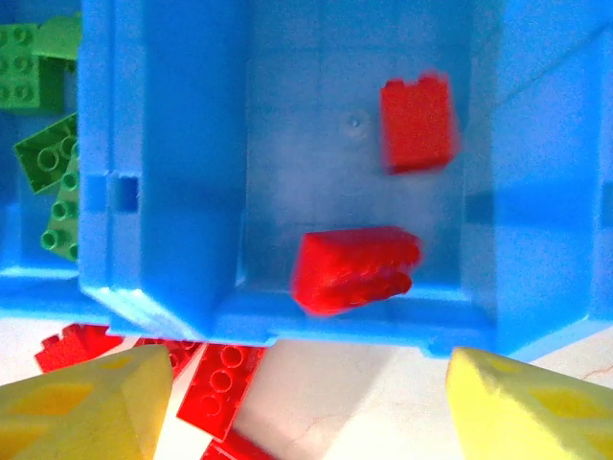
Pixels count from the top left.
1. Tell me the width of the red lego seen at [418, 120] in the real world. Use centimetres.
3.6 cm.
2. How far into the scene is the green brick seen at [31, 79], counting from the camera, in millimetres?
215 mm.
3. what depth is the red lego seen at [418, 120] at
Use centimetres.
18.7 cm.
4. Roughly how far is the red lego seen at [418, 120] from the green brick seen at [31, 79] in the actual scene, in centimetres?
21.8 cm.
